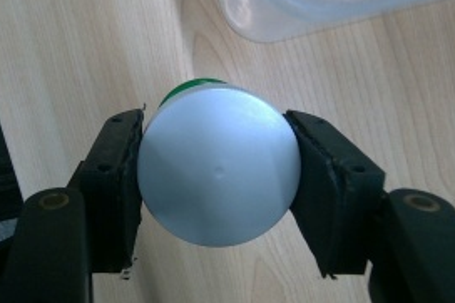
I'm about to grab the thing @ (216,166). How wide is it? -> It measures about 3.9 cm.
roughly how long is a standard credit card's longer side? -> about 8.6 cm
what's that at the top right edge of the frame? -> It's part of a clear, see-through plastic container or tray.
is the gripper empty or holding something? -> holding something
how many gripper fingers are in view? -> two
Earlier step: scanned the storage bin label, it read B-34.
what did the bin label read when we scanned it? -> The bin label read B-34.
